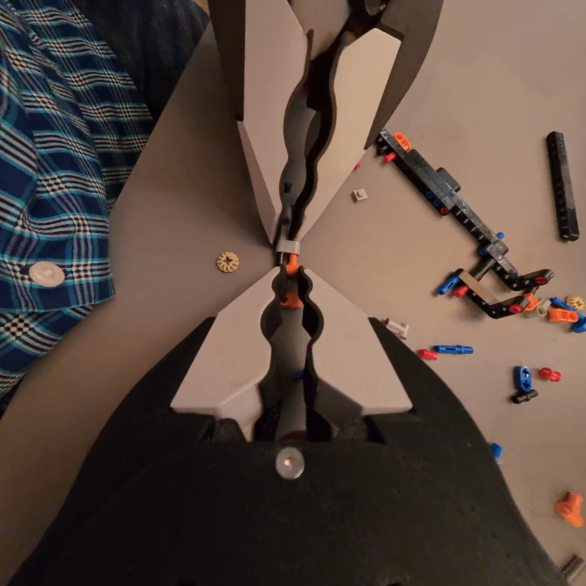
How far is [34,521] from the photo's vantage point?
0.359ft

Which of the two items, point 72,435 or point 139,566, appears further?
point 72,435

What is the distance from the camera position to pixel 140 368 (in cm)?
13.0

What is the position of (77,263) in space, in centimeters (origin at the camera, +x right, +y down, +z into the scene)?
(-9.4, -1.3, 10.7)

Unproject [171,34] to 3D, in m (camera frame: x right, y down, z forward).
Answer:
(-0.101, -0.216, 0.206)

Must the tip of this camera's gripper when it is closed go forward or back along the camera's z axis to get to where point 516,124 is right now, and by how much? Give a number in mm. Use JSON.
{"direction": "forward", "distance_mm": 65}

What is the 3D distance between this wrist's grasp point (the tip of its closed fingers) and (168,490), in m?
0.121

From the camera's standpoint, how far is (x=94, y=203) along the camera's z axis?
11.6 cm

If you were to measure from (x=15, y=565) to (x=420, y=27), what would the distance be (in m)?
0.284

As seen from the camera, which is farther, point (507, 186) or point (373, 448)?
point (507, 186)

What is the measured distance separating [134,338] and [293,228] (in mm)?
108

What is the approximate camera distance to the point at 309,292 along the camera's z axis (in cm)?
10.8

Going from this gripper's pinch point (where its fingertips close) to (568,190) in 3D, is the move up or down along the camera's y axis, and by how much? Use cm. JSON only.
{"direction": "up", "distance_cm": 6.7}

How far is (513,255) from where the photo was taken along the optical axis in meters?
0.184

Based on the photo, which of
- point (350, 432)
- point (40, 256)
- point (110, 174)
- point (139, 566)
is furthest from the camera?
point (110, 174)

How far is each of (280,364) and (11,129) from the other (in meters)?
0.141

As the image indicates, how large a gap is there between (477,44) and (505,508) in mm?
363

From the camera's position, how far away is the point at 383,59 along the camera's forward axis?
0.105 metres

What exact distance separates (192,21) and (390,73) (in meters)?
0.221

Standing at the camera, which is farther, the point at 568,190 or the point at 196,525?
the point at 568,190

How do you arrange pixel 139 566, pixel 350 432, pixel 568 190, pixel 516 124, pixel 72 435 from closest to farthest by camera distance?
pixel 139 566 → pixel 350 432 → pixel 72 435 → pixel 568 190 → pixel 516 124

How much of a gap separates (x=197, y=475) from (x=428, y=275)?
17.3 cm

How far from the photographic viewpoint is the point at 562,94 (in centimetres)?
23.7

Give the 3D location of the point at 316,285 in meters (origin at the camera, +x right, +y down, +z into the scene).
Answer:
(0.011, -0.004, 0.114)

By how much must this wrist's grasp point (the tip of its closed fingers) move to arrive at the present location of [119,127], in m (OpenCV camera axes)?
(-0.129, -0.108, 0.029)

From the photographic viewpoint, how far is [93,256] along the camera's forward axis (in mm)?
112

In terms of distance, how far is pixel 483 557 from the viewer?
0.127 feet
